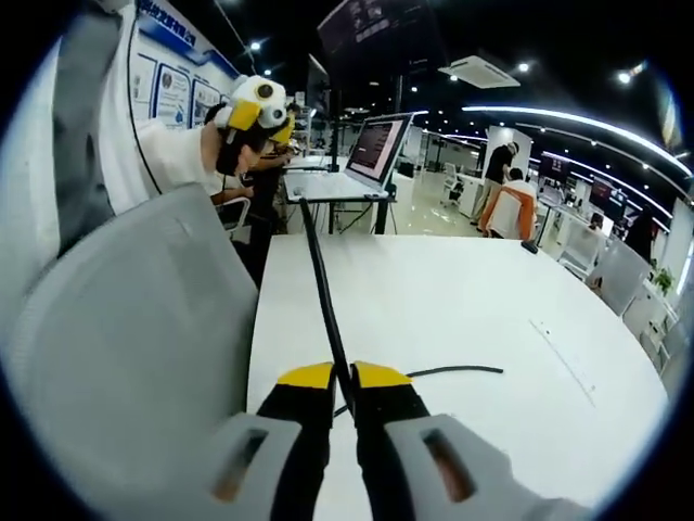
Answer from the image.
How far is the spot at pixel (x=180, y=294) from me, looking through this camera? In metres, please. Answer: 0.240 metres
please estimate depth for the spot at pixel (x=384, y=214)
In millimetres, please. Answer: 774 millimetres
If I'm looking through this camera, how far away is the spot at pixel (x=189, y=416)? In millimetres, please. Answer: 170 millimetres
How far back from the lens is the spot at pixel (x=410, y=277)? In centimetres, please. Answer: 51.8 centimetres
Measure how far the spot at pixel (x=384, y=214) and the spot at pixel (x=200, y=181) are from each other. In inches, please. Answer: 23.7 inches
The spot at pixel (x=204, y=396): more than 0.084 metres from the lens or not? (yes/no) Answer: yes
